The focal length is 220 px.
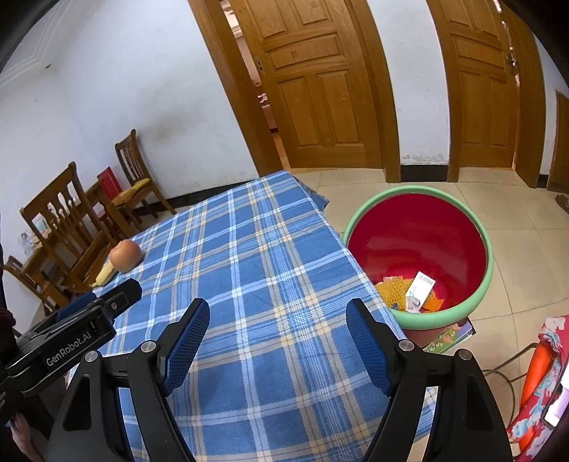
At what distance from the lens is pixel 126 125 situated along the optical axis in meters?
1.396

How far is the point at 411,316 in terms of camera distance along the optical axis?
200 millimetres

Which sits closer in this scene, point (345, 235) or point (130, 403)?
point (130, 403)

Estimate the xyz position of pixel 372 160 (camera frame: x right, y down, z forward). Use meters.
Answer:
(0.676, -0.597, 1.413)

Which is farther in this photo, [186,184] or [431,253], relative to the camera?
[186,184]

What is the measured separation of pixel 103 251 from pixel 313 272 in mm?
1234

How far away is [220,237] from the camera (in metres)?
0.382

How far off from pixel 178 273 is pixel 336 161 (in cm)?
152.9

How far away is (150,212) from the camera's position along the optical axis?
6.643ft

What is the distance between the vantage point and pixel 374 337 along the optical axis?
81 mm

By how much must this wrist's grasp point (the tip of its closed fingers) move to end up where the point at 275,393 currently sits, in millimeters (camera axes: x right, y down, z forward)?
(-5, 102, 39)

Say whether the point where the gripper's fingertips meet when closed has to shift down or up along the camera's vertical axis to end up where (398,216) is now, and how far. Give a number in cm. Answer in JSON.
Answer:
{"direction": "up", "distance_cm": 8.6}

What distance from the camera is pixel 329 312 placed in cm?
21.8

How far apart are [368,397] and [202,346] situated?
0.187 meters

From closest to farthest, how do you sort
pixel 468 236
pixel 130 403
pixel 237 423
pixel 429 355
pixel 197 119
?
1. pixel 429 355
2. pixel 237 423
3. pixel 130 403
4. pixel 468 236
5. pixel 197 119

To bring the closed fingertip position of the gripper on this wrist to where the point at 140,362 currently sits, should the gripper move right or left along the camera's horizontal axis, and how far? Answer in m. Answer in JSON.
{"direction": "left", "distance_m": 0.055}

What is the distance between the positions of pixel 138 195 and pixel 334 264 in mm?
1826

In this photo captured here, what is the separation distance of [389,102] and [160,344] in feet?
4.432

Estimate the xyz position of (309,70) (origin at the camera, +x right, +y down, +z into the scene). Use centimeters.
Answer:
(20.3, -116.7, 113.4)

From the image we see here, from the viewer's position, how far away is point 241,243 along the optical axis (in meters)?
0.347

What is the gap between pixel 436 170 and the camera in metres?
1.094

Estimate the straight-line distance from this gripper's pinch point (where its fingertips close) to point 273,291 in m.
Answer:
0.133

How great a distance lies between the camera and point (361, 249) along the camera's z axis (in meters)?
0.382

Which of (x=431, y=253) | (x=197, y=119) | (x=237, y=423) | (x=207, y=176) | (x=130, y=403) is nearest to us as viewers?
(x=237, y=423)

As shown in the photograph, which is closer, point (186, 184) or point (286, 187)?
point (286, 187)

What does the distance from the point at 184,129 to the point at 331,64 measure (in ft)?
3.769

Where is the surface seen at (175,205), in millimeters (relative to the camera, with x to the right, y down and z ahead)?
(-1040, -378, 2010)
